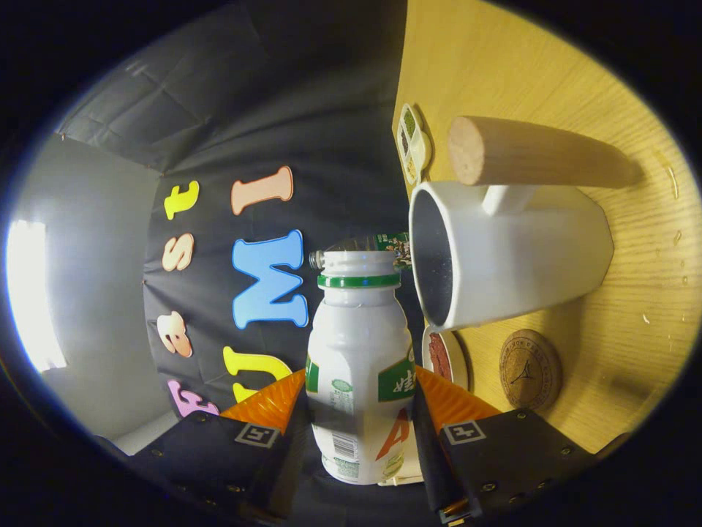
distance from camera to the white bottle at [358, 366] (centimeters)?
9.4cm
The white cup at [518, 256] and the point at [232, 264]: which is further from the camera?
the point at [232, 264]
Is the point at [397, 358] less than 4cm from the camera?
no
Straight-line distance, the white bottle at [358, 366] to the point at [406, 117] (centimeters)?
53.7cm
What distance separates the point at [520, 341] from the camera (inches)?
6.1in
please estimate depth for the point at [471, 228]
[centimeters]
7.7cm
